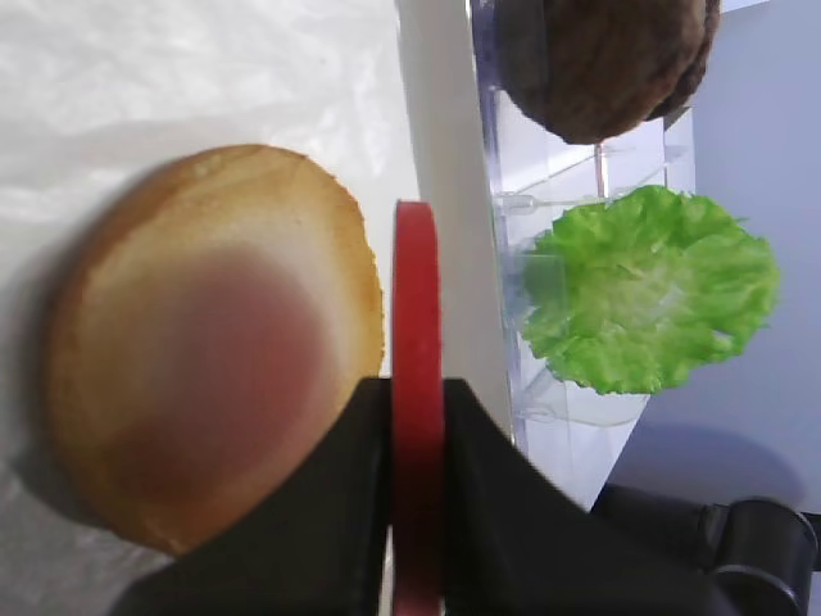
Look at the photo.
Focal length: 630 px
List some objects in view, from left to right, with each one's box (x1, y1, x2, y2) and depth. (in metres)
1. bread bun: [46, 145, 384, 553], 0.134 m
2. clear plastic container: [468, 0, 686, 497], 0.323 m
3. bread bun: [495, 0, 707, 144], 0.244 m
4. green lettuce: [523, 186, 780, 393], 0.289 m

